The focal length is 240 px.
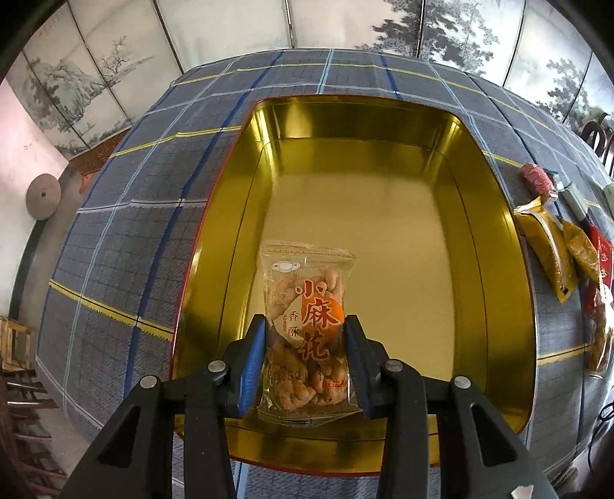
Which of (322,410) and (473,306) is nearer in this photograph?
(322,410)

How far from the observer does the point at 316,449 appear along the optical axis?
0.10 metres

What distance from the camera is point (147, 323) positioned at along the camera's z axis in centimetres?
14.3

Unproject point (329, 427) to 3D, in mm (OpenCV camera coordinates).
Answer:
(13, 94, 109)

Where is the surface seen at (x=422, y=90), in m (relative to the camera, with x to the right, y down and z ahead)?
(0.172, -0.252, 0.250)

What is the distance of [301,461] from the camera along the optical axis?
0.329 ft

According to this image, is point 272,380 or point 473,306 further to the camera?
point 473,306

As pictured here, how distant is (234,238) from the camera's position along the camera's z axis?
0.15 m

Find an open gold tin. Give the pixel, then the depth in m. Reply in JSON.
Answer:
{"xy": [383, 207], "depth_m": 0.166}

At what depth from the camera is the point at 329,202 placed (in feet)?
0.56

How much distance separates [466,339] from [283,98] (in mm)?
223

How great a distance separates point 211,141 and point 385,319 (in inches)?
9.45

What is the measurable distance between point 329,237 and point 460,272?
0.10m

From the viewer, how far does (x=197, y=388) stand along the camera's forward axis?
6.3cm

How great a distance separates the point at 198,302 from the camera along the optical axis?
10.8 cm

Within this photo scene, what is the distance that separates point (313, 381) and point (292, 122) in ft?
0.64

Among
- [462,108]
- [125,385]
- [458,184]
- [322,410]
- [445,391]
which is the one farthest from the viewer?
[462,108]

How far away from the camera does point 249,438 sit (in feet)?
0.35
